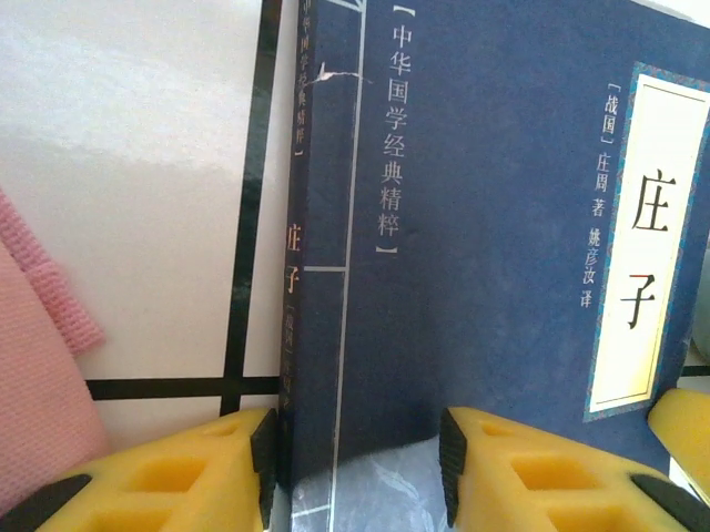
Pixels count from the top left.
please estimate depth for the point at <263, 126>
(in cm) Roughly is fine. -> 9 centimeters, roughly.
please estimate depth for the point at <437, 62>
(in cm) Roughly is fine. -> 9 centimeters, roughly.
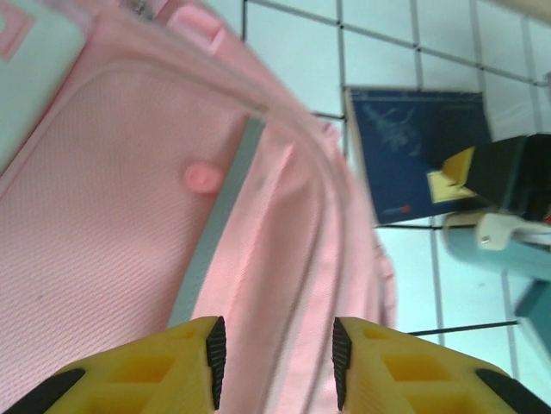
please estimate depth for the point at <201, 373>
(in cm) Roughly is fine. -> 7 centimeters, roughly.
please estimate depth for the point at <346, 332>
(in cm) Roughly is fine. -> 8 centimeters, roughly.
